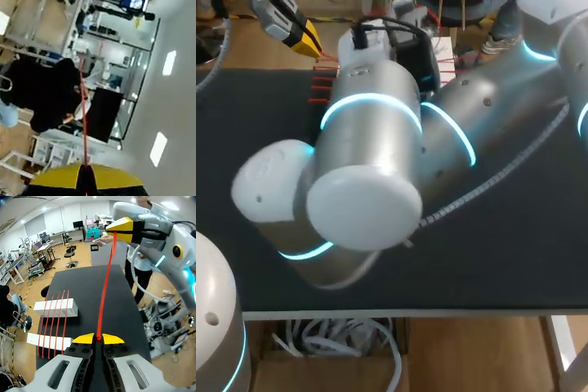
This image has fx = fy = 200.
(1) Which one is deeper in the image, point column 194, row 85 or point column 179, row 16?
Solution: point column 179, row 16
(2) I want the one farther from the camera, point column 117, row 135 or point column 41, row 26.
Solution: point column 117, row 135
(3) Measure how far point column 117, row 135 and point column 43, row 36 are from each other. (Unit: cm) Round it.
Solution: 385 cm
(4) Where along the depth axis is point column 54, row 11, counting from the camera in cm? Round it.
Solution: 338 cm
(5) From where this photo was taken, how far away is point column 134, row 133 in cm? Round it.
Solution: 580 cm
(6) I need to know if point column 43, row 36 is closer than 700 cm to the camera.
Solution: yes
